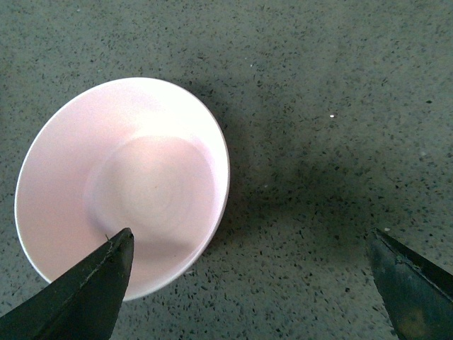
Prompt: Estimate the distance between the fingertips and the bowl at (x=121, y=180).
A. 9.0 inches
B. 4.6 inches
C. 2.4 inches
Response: B.

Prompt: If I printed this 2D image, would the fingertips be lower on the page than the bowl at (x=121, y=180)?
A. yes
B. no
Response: A.

